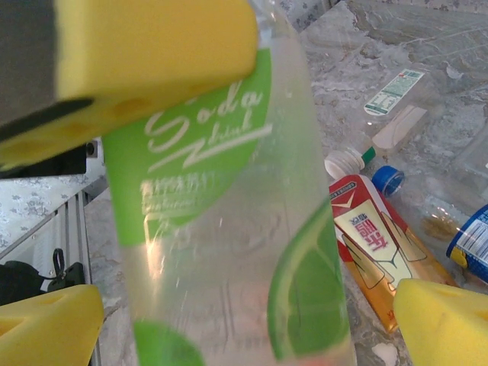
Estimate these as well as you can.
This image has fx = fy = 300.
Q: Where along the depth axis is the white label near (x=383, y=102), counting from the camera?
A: ~0.338 meters
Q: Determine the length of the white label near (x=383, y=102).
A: ~0.077 meters
